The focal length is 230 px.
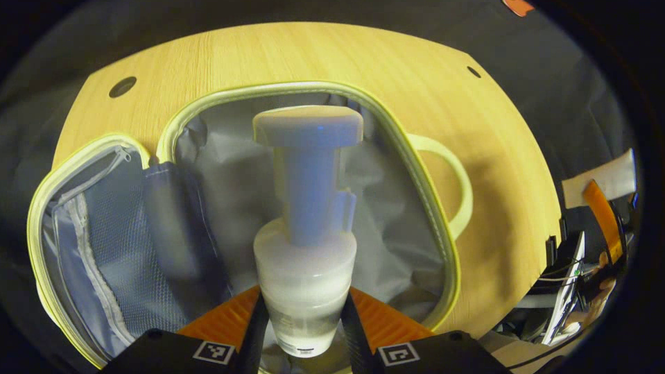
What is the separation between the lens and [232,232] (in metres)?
0.193

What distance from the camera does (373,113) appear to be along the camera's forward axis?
0.229 meters

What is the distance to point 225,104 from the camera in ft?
0.622

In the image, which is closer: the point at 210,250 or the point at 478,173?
the point at 210,250

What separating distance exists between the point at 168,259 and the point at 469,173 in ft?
1.324

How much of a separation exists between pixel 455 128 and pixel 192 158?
402 millimetres

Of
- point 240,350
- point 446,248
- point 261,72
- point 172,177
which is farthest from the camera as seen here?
point 261,72

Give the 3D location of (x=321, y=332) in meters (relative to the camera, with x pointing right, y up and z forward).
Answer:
(-0.004, -0.104, 0.112)

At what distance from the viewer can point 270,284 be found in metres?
0.092

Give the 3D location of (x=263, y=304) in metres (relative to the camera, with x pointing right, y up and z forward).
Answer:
(-0.040, -0.081, 0.113)

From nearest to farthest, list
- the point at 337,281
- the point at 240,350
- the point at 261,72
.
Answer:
the point at 240,350 < the point at 337,281 < the point at 261,72

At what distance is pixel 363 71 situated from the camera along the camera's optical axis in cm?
34.5

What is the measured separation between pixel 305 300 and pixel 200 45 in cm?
45.7

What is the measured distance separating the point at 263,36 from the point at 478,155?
0.461 m

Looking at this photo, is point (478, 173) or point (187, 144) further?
point (478, 173)

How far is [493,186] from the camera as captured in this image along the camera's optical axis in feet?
1.039

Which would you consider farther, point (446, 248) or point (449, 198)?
point (449, 198)

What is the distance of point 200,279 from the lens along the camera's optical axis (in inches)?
5.11

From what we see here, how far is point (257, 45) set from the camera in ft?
0.994

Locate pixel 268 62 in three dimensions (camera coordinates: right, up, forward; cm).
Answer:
(-9.5, 23.4, 29.8)

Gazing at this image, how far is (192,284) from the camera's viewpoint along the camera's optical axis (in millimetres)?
124
